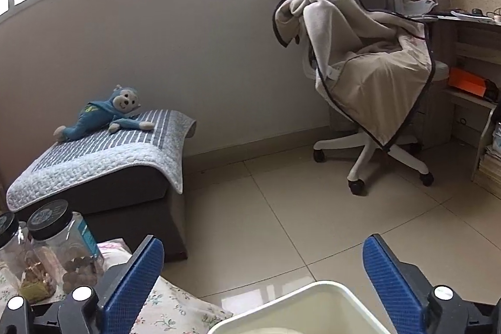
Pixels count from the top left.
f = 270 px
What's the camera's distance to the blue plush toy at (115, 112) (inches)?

33.0

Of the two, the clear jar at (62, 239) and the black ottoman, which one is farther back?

black ottoman

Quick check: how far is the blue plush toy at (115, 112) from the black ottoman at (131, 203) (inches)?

15.7

